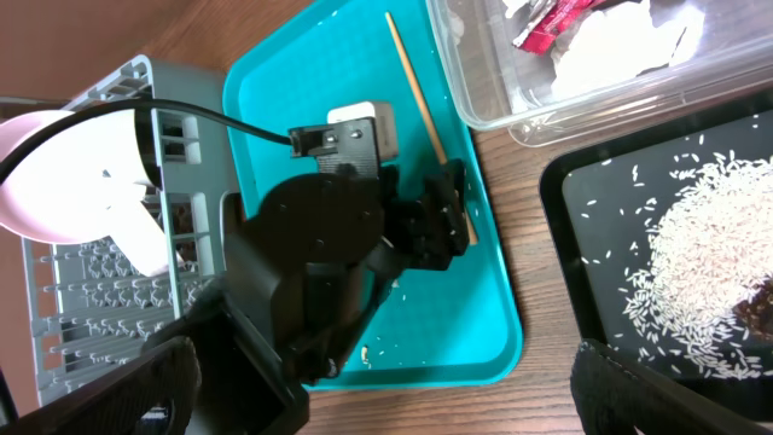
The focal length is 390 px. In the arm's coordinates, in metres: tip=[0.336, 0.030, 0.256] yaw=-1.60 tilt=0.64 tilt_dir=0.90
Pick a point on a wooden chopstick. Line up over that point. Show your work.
Wooden chopstick: at (417, 91)
Spot straight below the gripper: (550, 242)
Gap right in the picture: about -0.123 m
Gap up in the picture: about 0.136 m
Picture right, in the arm's axes = (cos(yaw), sin(yaw)) = (cos(-1.60), sin(-1.60)) = (-0.029, -1.000)
Picture up, in the arm's axes = (-sin(yaw), cos(yaw)) = (1.000, -0.029)
Move = gap right * picture right + gap up * picture up = -0.123 * (-0.029, -1.000) + 0.136 * (1.000, -0.029) = (0.140, 0.119) m
Target = tip + move = (0.336, 0.030) + (0.140, 0.119) = (0.476, 0.149) m
Length of the move = sqrt(0.140^2 + 0.119^2) = 0.184 m
Lined up already (within 0.02 m)? 0.184 >= 0.02, so no
